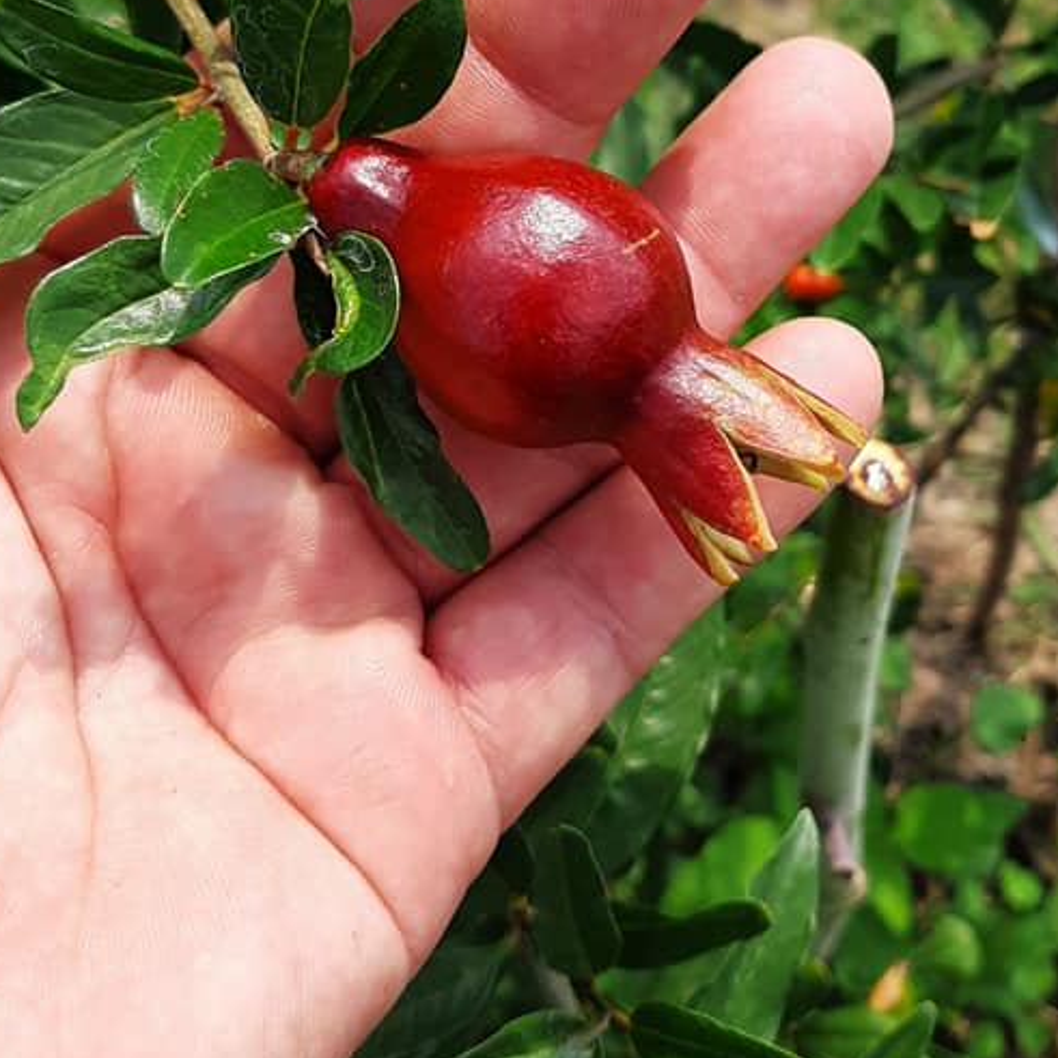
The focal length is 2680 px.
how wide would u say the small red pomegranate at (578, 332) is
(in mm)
It measures about 25 mm.
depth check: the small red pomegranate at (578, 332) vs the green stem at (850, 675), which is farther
That's the green stem.
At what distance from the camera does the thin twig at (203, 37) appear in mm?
It's about 252 mm away.
